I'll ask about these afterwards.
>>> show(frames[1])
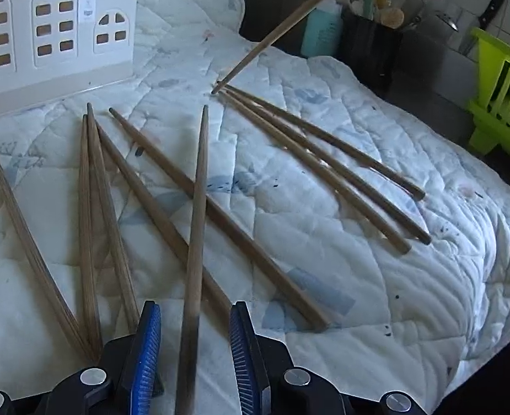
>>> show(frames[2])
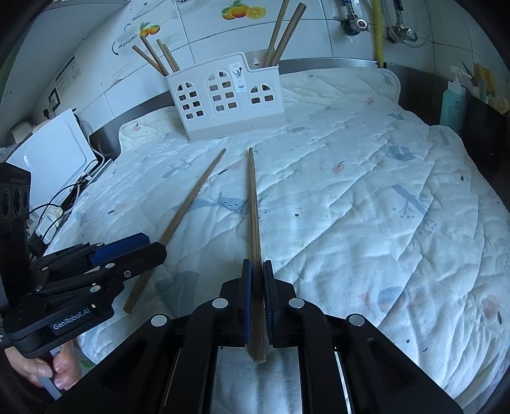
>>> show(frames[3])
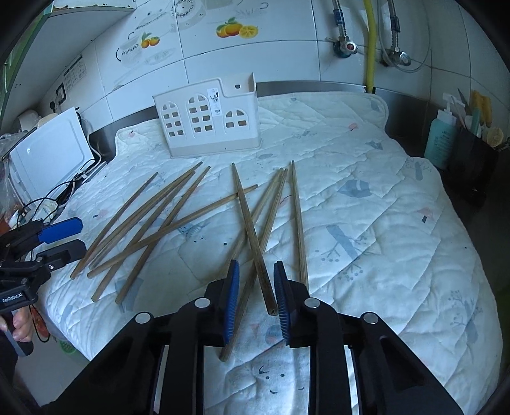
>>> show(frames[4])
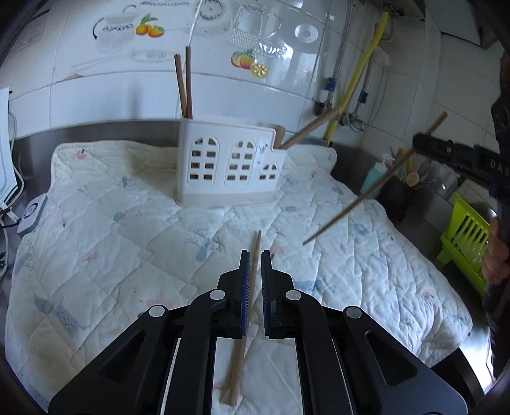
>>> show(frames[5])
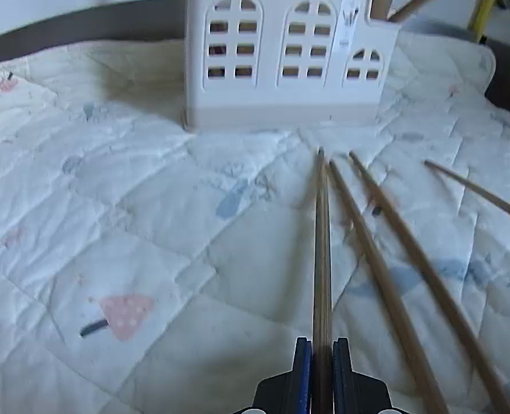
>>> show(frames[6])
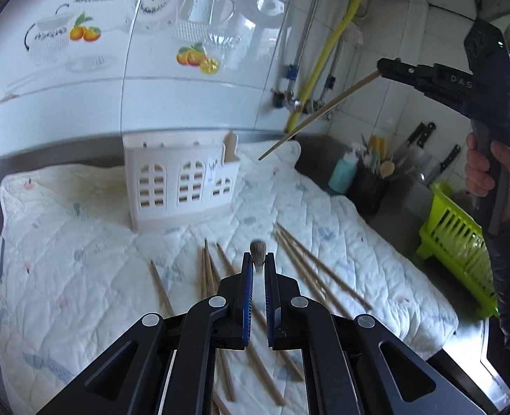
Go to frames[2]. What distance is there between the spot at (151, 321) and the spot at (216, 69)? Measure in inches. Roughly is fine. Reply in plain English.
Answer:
Close to 13 inches.
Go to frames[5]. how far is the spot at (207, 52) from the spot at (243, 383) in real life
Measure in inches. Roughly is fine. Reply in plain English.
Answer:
The distance is about 9 inches.
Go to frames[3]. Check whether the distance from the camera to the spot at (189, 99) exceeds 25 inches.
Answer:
No.
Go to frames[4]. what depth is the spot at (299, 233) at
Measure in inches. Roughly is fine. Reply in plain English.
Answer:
I'd say 13 inches.
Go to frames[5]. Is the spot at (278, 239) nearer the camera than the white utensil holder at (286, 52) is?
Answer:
Yes.
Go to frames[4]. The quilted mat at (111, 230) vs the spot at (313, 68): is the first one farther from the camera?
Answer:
No.
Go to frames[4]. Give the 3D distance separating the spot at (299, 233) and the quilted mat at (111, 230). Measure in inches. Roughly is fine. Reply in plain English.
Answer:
About 11 inches apart.
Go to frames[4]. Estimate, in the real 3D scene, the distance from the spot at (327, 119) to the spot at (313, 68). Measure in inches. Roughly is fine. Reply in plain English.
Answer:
Looks like 10 inches.
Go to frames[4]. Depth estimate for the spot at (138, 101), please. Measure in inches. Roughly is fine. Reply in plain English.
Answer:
Somewhere near 12 inches.
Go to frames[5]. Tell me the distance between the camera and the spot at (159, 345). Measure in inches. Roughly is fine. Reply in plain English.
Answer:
It's 5 inches away.
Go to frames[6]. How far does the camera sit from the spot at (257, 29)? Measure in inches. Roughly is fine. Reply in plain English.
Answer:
Estimated at 14 inches.
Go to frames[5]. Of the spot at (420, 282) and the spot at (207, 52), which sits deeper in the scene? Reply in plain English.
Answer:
The spot at (207, 52) sits farther back.
